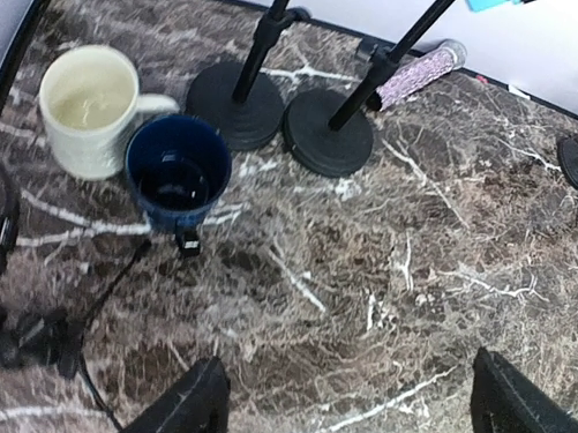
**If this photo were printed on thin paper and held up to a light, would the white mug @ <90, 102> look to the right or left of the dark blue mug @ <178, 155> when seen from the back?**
Right.

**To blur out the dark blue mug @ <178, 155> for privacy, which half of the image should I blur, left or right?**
Left.

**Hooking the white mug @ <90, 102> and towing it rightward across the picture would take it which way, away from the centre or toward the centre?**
Toward the centre.

